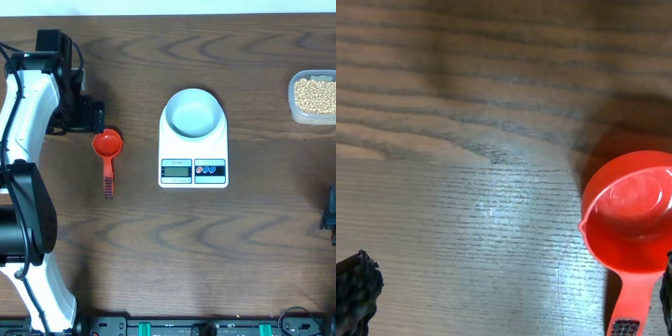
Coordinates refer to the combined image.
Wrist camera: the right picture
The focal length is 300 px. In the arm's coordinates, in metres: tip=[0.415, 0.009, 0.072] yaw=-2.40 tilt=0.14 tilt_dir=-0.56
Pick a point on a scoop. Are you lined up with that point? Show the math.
Scoop: pixel (651, 217)
Spot straight below the gripper: (526, 183)
Gap right in the picture ≈ 0.070 m
Gap up in the picture ≈ -0.017 m
Picture right, in the arm's axes = (cos(yaw), sin(yaw)) = (cos(-2.40), sin(-2.40)) = (-0.737, -0.675)
Picture up, in the arm's axes = (-sin(yaw), cos(yaw)) = (0.675, -0.737)
Move = gap right * picture right + gap up * picture up = 0.070 * (-0.737, -0.675) + (-0.017) * (0.675, -0.737) = (-0.063, -0.035) m
Target = tip + move = (0.415, 0.009) + (-0.063, -0.035) = (0.352, -0.026) m
Distance to move = sqrt((-0.063)^2 + (-0.035)^2) = 0.072 m
Lined up (within 0.02 m)? 0.072 >= 0.02, so no
